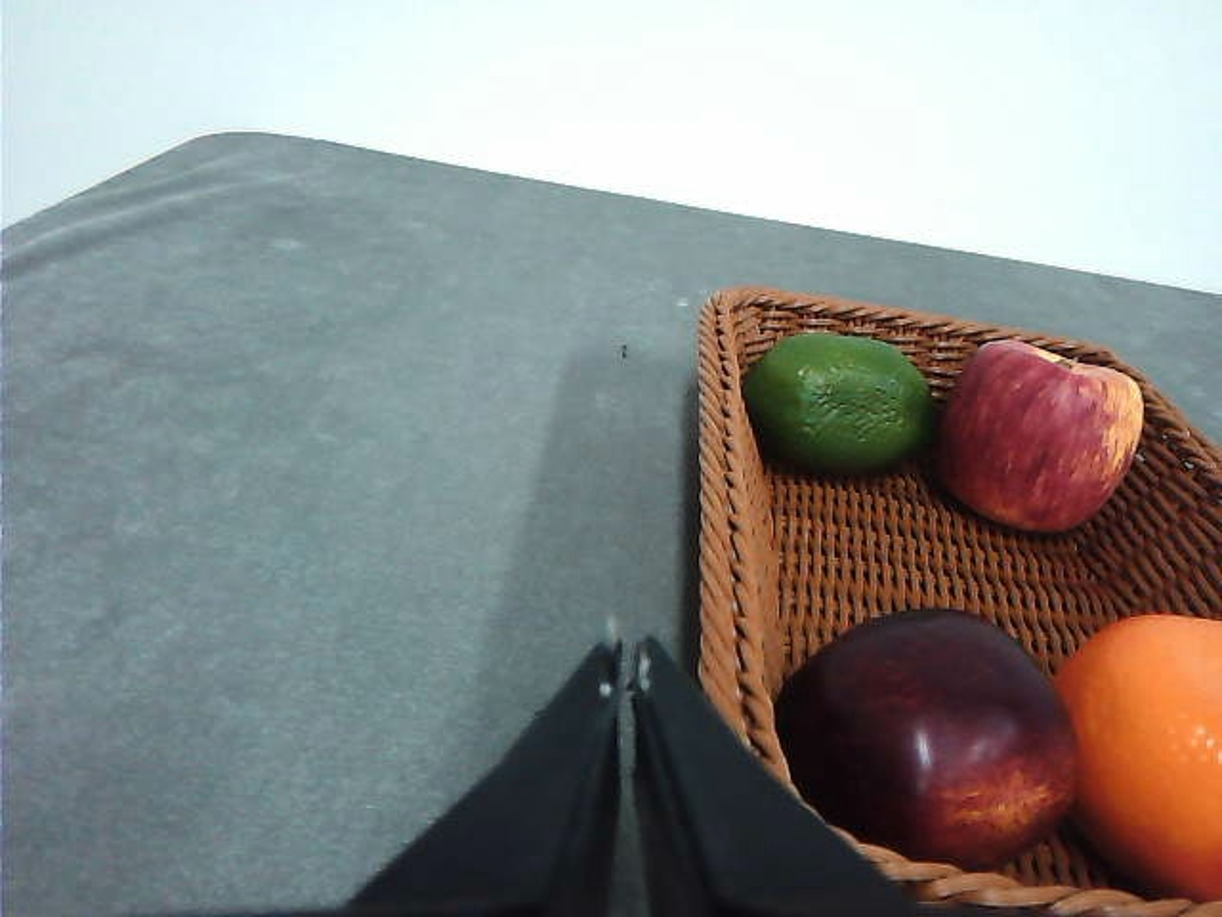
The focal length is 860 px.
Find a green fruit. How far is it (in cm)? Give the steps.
Location: (837, 402)
Edge pixels: (838, 335), (838, 474)
Size in pixels = 474 - 335 = 139 px
Physical size ≈ 5.7 cm
Depth = focal length * physical size / size in pixels = 860 * 5.7 / 139 = 35.3 cm
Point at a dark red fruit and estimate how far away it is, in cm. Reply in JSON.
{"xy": [930, 736], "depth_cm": 19.0}
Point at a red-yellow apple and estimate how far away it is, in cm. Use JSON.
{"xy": [1037, 434], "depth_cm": 32.2}
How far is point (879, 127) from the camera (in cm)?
68.3
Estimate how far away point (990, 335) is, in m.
0.40
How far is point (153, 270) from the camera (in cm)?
47.0
